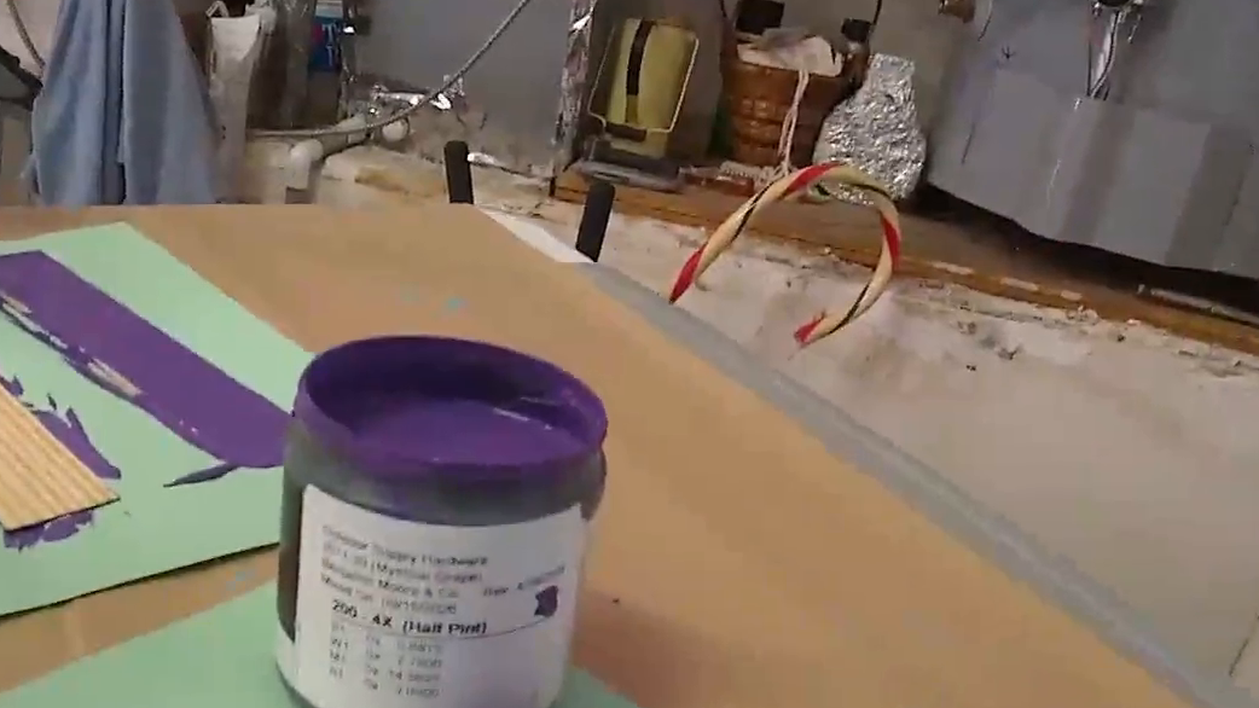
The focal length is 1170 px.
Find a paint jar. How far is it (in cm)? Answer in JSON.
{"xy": [433, 603], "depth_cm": 24.5}
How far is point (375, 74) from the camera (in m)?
1.697
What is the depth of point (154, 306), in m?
0.477
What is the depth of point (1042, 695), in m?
0.328
